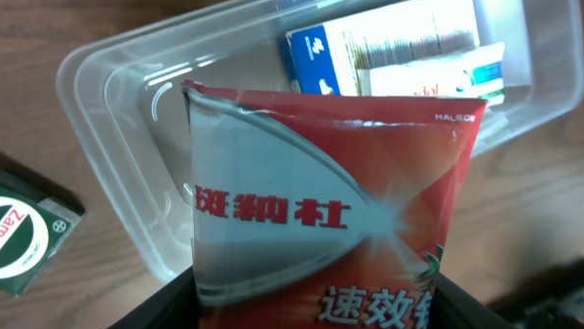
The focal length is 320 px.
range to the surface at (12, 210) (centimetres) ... 21
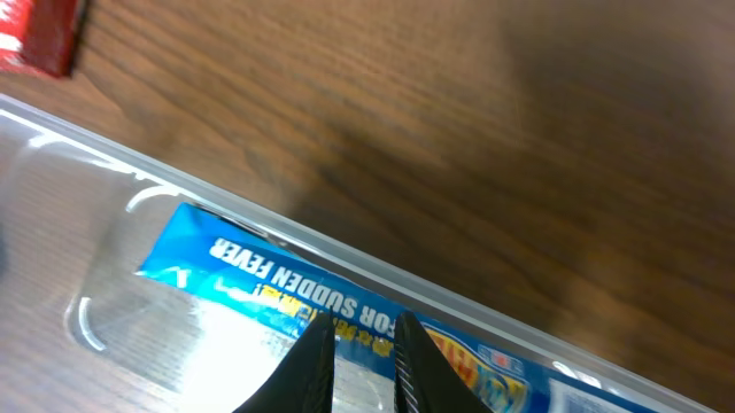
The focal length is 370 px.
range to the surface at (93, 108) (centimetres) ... 22
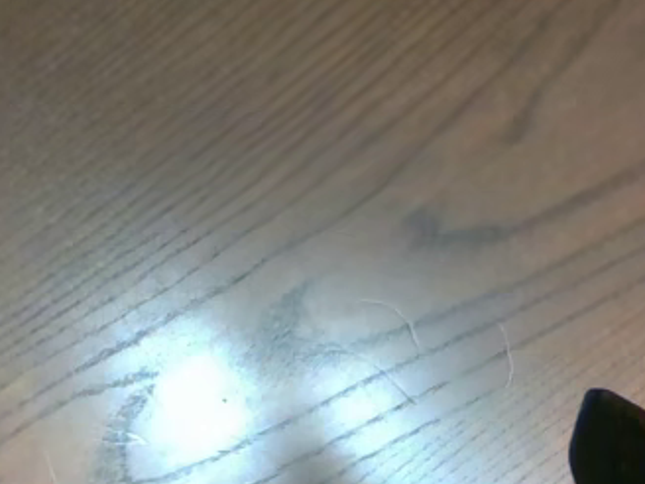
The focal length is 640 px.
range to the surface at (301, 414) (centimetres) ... 28
